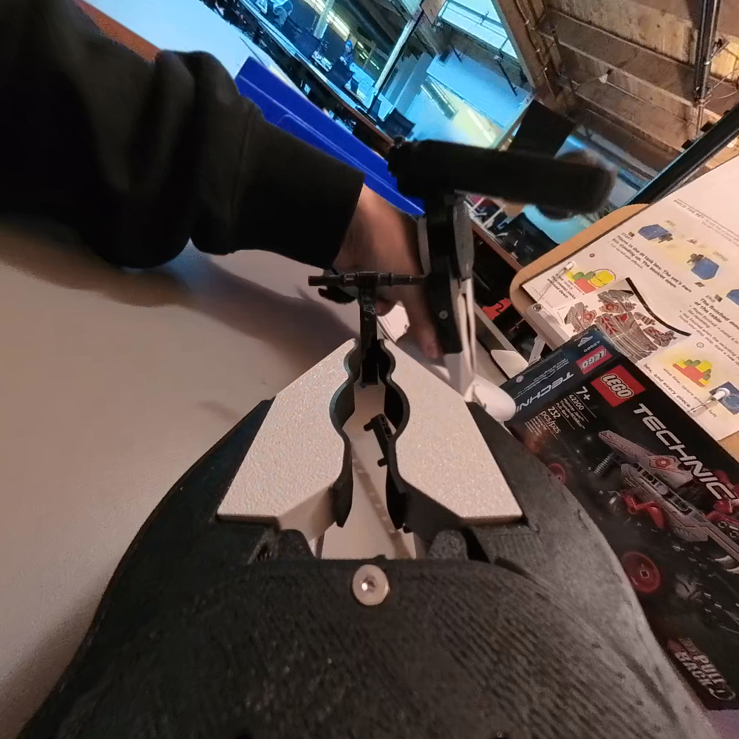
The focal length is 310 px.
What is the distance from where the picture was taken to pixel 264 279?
0.904 feet

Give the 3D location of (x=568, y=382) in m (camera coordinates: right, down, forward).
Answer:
(0.211, 0.014, 0.329)

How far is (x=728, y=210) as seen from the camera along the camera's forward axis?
41.0 cm

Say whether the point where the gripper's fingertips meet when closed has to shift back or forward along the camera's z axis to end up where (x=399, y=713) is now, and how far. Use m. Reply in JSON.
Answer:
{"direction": "back", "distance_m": 0.115}

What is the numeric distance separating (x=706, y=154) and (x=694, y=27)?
4713mm

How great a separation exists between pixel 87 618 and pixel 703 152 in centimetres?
107.7

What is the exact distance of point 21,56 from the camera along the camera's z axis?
0.420ft

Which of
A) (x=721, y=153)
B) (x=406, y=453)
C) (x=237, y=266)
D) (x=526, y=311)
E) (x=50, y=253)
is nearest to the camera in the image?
(x=406, y=453)

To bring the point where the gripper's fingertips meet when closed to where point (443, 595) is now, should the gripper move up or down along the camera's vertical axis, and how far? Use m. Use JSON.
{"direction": "down", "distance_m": 0.050}

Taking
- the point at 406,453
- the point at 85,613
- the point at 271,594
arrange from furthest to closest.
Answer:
the point at 85,613, the point at 406,453, the point at 271,594

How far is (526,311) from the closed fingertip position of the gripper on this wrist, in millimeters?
392

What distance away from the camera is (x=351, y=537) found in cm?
16.7

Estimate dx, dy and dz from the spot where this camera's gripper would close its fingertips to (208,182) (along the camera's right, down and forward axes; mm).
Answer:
(-88, -88, 16)

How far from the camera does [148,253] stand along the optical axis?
18.3cm

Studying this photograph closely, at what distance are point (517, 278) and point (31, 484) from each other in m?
0.541

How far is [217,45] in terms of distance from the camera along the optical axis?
2.489 ft

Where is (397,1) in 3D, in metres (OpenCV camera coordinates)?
(0.440, -5.721, 4.818)

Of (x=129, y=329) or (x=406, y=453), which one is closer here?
(x=406, y=453)

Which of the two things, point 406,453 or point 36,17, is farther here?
point 36,17

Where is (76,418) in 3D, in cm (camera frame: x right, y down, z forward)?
(-12.1, 2.0, 12.8)

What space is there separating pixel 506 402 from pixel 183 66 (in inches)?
14.26

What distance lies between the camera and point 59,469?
116mm

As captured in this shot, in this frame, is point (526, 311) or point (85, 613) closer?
point (85, 613)

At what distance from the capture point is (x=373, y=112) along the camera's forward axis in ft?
16.319

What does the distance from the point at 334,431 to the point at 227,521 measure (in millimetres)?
32

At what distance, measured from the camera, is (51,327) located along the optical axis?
145mm

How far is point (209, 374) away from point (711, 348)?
0.530 meters
